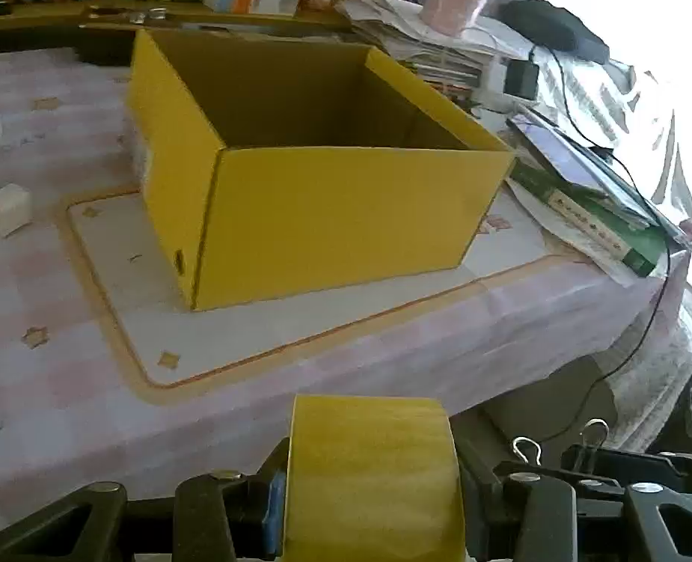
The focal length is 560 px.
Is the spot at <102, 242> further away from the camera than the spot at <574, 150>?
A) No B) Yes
A
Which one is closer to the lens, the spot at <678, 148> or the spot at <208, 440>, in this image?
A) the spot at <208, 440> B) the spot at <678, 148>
A
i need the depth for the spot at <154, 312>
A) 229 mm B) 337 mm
B
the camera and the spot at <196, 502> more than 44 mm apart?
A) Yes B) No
A
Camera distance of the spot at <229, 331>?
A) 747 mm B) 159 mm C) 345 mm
C
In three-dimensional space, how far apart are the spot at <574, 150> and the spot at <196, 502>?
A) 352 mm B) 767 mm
B
